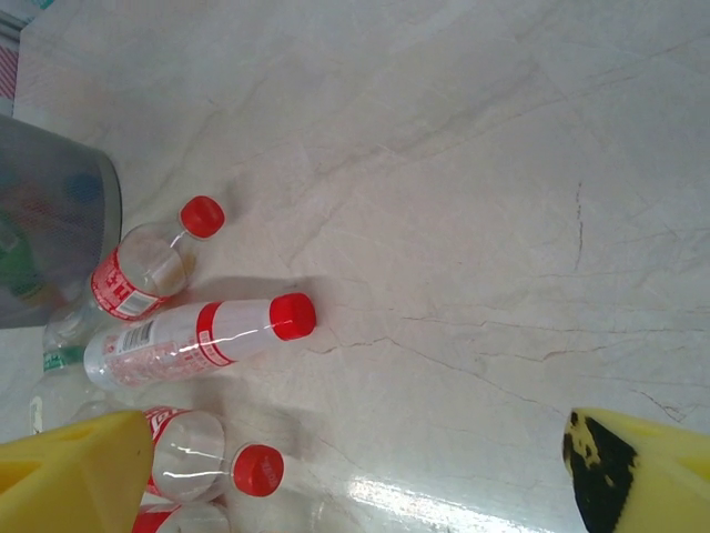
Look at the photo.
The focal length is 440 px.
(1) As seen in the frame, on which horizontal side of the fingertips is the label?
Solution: left
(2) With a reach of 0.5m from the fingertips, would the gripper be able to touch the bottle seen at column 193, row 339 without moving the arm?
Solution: Yes.
